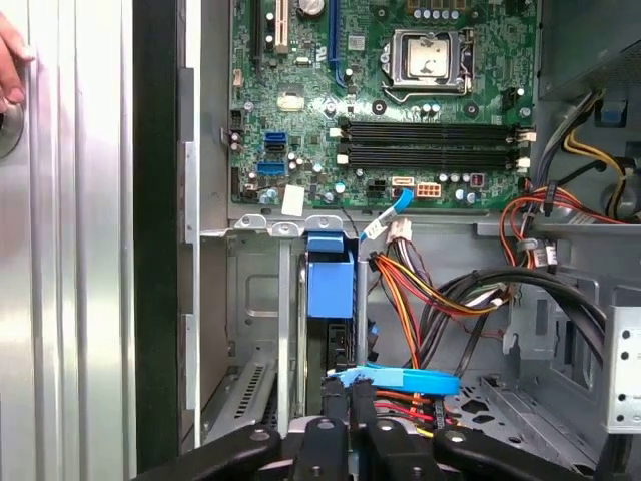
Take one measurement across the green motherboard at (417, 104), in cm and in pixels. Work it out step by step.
Physical size ≈ 24.7 cm
Edge pixels: (232, 103), (532, 105)
Apparent size = √((532 − 232)² + (105 − 103)²) = 300 px
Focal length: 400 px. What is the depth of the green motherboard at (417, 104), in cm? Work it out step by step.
Depth = focal length × physical size / apparent size = 400 × 24.7 / 300 = 32.9 cm
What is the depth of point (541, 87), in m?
0.327
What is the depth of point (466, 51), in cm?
31.9
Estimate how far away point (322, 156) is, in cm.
32.6
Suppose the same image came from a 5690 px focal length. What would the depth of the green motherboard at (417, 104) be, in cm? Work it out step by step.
Depth = focal length × physical size / apparent size = 5690 × 24.7 / 300 = 468.5 cm
